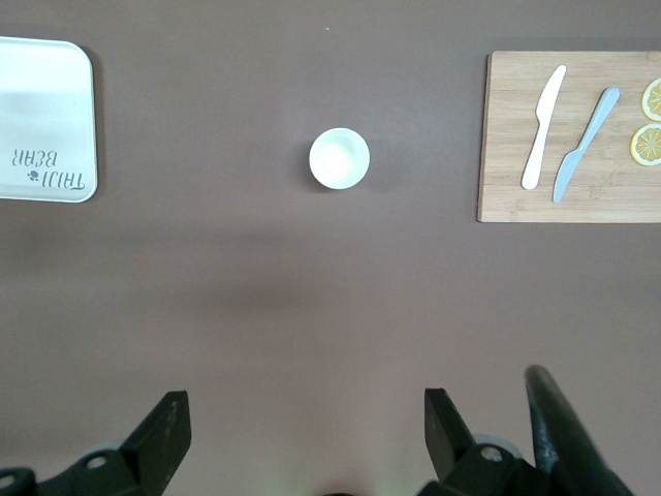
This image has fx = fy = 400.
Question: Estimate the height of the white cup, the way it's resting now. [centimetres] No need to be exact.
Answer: approximately 7 centimeters

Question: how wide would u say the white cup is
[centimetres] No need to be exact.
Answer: approximately 8 centimeters

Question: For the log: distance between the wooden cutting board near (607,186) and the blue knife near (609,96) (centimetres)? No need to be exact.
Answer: approximately 13 centimeters

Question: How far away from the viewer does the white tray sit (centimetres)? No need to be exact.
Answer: approximately 58 centimeters

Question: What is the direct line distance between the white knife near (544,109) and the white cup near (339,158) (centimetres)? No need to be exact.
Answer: approximately 30 centimeters

